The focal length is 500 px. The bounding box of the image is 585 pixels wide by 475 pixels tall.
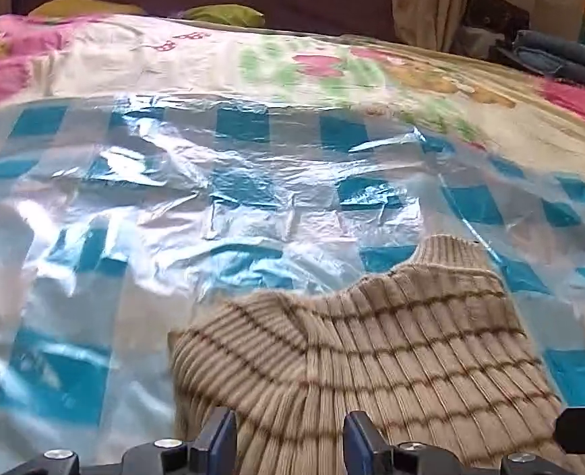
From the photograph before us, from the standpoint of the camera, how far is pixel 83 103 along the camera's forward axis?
0.523 metres

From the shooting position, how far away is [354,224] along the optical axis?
42.1 cm

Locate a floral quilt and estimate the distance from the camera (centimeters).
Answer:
(286, 59), 90.3 centimeters

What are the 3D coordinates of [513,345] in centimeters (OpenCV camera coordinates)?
(12.3, 5.7, 25.5)

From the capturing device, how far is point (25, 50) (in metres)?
0.792

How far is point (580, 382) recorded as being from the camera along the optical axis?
11.56 inches

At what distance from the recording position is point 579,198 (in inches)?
22.75

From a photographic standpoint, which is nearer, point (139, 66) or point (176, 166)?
point (176, 166)

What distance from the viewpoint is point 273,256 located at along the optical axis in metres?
0.368

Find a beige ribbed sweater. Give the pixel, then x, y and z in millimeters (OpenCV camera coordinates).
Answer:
(374, 342), at (43, 54, 254)

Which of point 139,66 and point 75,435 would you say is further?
point 139,66

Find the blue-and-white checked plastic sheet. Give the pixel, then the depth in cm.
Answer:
(84, 255), 32.0 cm

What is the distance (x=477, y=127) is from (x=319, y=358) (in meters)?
0.593

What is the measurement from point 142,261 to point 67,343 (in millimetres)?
89

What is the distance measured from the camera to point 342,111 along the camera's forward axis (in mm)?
583

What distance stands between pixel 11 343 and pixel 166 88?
495 millimetres

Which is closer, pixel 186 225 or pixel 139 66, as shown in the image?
pixel 186 225

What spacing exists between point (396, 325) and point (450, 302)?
3.9cm

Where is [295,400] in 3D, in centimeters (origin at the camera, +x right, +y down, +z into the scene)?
(0.1, 6.8, 20.4)

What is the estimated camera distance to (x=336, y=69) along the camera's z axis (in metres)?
0.871
